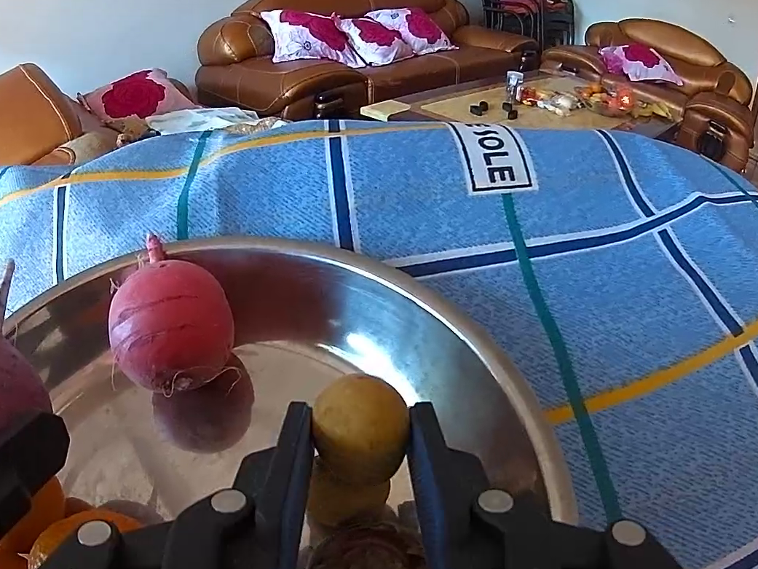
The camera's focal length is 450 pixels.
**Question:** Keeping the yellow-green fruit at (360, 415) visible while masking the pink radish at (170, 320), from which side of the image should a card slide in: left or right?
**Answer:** left

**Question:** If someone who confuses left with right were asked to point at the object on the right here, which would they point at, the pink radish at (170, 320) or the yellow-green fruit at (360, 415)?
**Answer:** the pink radish

